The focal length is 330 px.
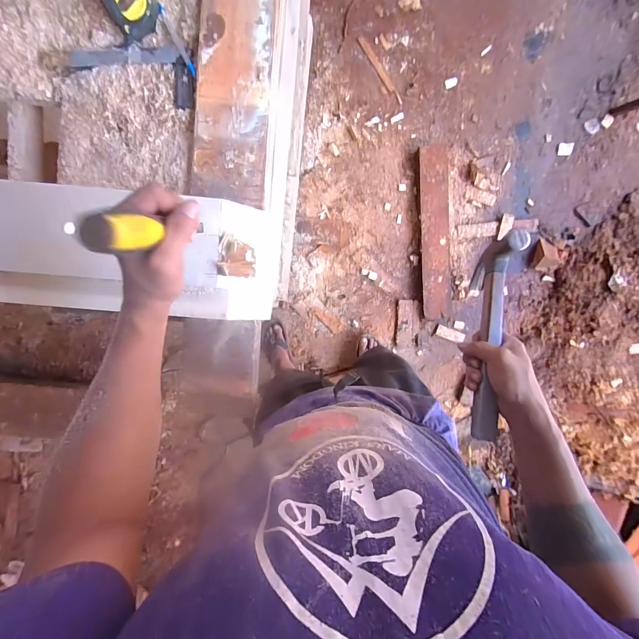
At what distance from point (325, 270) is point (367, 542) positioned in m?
1.16

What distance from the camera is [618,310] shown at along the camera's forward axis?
3.946 ft

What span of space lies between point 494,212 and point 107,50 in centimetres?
134.1

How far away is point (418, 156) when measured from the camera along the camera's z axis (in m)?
1.29

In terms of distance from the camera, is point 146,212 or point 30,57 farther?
point 30,57

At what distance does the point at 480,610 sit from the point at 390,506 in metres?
0.08

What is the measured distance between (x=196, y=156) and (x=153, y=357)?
362 mm

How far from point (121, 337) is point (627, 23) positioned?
87.56 inches

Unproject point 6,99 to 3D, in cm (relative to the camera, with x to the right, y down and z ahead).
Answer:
(-53.3, -37.5, 55.5)

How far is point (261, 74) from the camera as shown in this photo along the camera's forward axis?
0.52 metres

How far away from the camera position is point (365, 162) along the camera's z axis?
4.354 ft

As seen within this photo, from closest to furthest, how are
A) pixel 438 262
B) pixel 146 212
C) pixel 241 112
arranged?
pixel 146 212, pixel 241 112, pixel 438 262

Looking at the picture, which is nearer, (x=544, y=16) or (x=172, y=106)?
(x=172, y=106)

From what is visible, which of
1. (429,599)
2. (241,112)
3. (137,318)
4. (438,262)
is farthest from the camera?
(438,262)

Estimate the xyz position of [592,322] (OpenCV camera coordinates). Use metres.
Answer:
(1.029, 0.011, 1.227)

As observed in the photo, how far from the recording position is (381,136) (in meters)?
1.32

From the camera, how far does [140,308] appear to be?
30.2 centimetres

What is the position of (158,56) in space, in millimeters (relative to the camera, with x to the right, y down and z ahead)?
(-265, -431, 535)

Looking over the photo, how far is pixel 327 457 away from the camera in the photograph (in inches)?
12.42

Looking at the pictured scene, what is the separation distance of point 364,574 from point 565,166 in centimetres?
173.1

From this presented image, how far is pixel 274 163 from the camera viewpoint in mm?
600

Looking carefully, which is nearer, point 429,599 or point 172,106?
point 429,599

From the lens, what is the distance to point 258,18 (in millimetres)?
514
